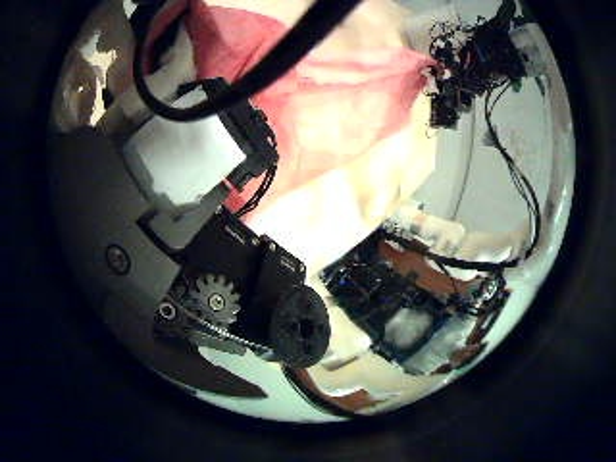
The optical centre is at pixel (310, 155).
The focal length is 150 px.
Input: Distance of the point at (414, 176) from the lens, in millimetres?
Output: 511mm
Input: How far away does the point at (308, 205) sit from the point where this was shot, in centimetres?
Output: 30.0cm
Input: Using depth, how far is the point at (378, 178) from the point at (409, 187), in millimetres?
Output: 240mm
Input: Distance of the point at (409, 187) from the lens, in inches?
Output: 19.9in
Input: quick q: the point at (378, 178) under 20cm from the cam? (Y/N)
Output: N
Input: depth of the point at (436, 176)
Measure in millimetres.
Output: 1004mm
